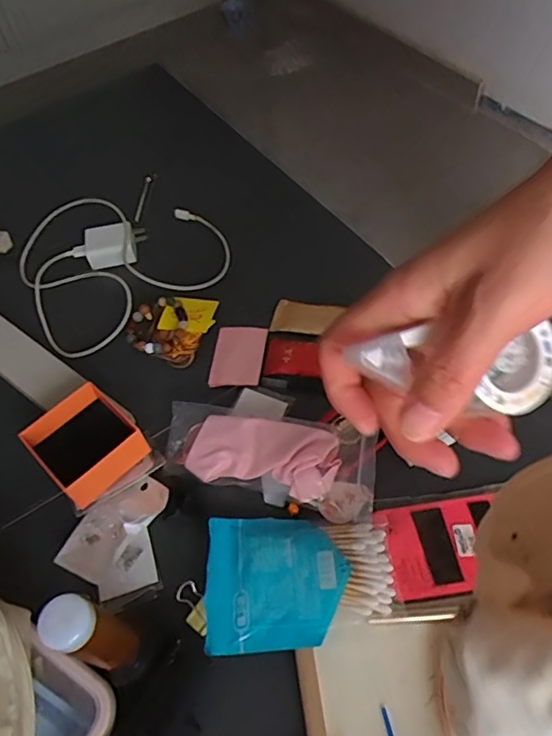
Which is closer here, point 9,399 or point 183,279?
point 9,399

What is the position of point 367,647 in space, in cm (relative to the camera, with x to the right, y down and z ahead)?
(6.5, 19.9, 39.4)

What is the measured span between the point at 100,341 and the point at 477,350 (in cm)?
44.6

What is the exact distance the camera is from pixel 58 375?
1.763 ft

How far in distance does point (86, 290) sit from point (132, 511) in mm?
265

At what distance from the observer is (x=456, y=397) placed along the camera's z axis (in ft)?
0.67

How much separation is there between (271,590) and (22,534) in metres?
0.23

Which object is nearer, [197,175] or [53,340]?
[53,340]

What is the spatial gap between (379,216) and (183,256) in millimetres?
1147

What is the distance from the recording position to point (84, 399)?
0.50 metres

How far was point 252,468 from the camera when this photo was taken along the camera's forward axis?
468mm

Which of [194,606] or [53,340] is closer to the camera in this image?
[194,606]

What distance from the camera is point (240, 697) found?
0.38 meters

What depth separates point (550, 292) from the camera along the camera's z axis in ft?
0.64

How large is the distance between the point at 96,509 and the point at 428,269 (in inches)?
14.33

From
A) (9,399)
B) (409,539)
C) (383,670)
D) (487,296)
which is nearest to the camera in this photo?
(487,296)

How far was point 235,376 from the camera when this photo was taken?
54.3 cm

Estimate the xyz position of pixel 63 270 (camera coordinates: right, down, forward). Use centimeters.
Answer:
(-24.3, -11.1, 63.3)

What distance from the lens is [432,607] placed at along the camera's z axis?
1.340ft

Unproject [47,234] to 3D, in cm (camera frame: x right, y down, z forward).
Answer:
(-27.8, -16.2, 67.2)

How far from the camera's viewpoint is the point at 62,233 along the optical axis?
0.66 meters

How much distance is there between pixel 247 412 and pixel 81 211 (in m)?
0.34

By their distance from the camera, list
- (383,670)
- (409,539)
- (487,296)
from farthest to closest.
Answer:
(409,539) > (383,670) > (487,296)
